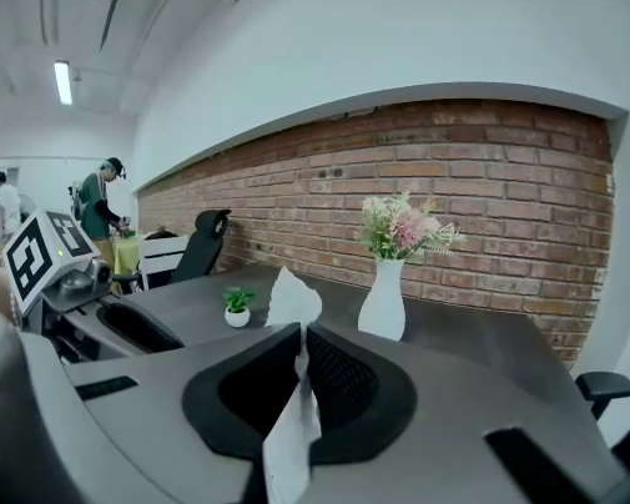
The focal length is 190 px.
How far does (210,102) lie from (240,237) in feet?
2.983

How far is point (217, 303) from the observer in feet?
1.800

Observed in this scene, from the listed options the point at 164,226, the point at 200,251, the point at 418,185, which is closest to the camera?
the point at 418,185

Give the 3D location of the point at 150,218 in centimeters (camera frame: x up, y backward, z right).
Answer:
(44.6, -227.9, -251.1)

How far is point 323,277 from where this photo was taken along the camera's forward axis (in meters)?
0.811

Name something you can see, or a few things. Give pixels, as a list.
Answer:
- tissue (288, 457)

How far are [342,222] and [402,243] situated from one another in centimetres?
44.7

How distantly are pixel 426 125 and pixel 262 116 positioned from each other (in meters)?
0.664

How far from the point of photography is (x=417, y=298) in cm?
61.6

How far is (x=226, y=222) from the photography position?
974 millimetres

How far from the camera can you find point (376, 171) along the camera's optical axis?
2.047 feet

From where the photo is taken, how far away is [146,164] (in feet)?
5.969

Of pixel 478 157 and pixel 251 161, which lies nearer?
pixel 478 157

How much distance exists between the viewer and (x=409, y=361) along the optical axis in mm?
68

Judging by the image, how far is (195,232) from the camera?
1.079 meters

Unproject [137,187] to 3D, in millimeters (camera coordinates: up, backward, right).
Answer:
(954, -2202, -2832)
